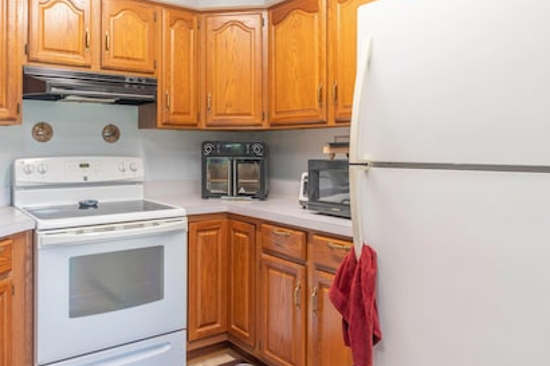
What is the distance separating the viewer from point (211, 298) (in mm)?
2640

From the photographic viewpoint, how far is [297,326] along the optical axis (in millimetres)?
2268

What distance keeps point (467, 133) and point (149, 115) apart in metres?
2.02

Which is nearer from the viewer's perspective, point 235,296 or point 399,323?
point 399,323

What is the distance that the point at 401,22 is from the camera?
136 cm

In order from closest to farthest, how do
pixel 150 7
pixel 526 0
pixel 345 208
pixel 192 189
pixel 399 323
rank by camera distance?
pixel 526 0 < pixel 399 323 < pixel 345 208 < pixel 150 7 < pixel 192 189

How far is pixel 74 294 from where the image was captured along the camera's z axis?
2.10m

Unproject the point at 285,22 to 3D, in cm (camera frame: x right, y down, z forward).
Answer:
(6, -97, 268)

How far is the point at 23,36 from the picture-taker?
2173mm

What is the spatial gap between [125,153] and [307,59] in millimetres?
1295

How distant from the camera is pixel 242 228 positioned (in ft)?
8.47

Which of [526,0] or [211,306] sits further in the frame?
[211,306]

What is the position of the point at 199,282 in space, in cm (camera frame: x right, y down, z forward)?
(-43, 55, 258)

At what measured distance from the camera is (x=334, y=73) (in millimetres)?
2403

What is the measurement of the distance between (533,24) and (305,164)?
1.98m

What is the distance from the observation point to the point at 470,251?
1230 mm

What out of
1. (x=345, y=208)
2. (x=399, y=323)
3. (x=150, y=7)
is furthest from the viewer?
(x=150, y=7)

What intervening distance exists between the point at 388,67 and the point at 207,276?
5.46 feet

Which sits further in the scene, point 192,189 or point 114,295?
point 192,189

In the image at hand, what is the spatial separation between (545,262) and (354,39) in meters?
1.49

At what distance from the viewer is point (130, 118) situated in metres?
2.88

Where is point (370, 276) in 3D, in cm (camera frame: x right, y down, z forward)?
(29, 28, 146)

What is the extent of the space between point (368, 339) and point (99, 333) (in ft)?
4.39
